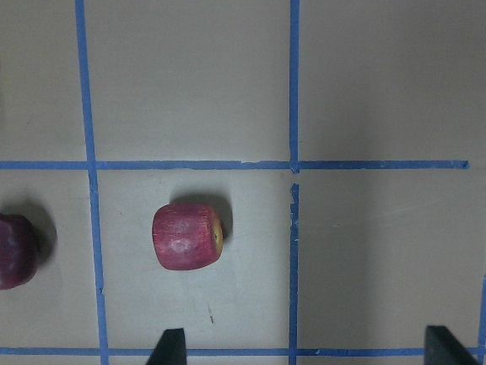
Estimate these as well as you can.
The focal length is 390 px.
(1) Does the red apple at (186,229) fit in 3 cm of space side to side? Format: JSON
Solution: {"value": false}
